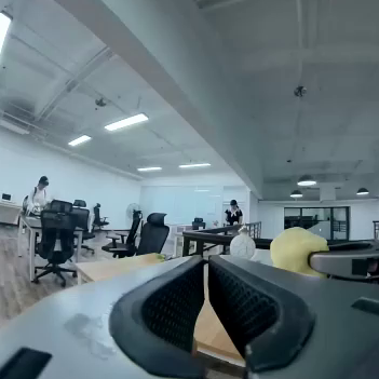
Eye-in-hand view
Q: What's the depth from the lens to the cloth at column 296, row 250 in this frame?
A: 7.8 in.
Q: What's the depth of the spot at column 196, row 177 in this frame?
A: 253.7 in.
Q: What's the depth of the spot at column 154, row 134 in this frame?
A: 197.2 in.
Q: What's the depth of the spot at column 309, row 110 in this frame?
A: 108.2 in.
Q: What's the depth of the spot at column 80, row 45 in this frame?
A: 68.1 in.
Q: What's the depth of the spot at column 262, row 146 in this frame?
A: 184.4 in.
